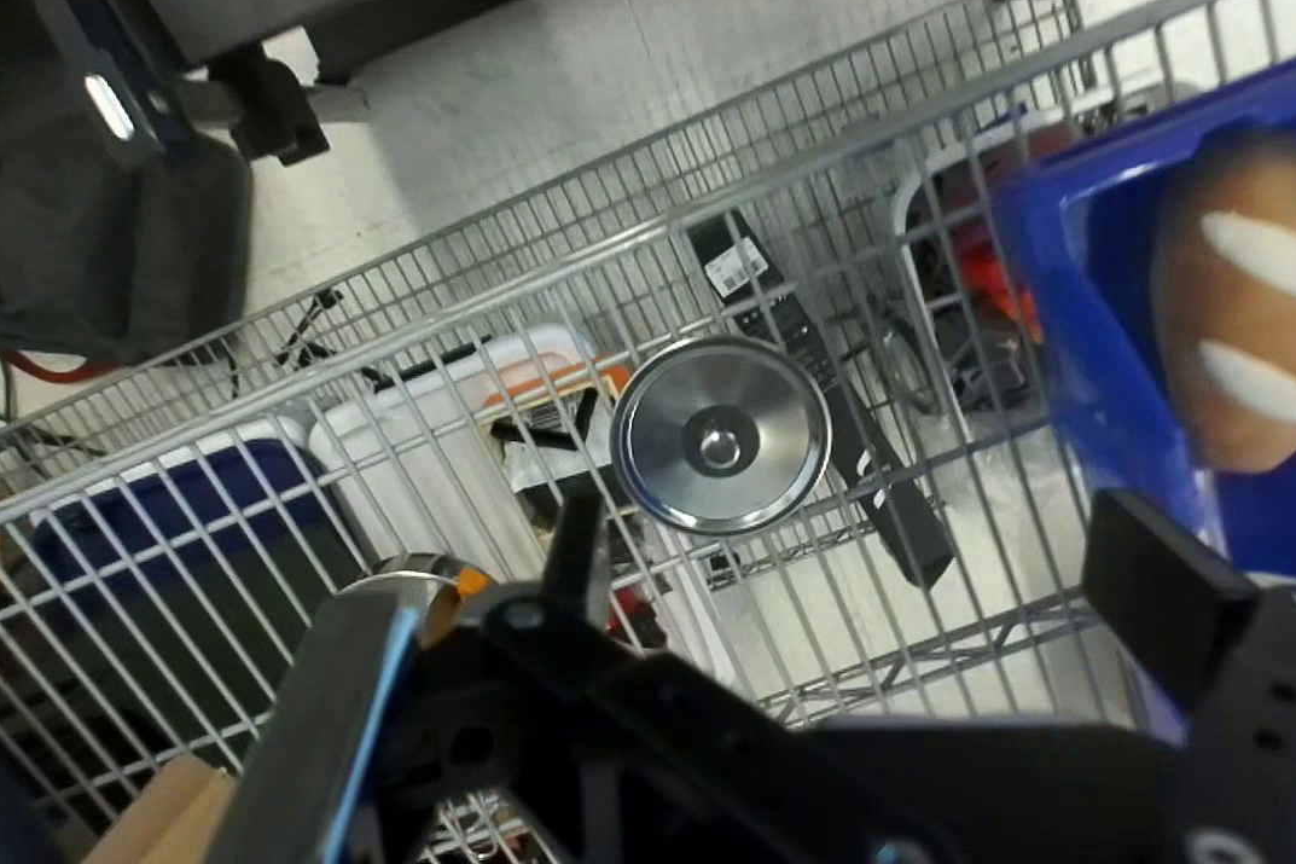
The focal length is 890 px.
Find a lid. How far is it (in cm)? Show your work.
Location: (721, 424)
Edge pixels: (611, 435), (830, 435)
Size in the image = 830 - 611 = 219 px
True size: about 9.9 cm
Distance from the camera = focal length * true size / size in the image = 890 * 9.9 / 219 = 40.2 cm
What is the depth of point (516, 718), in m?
0.116
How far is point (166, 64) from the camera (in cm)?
29.6
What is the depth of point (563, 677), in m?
0.098
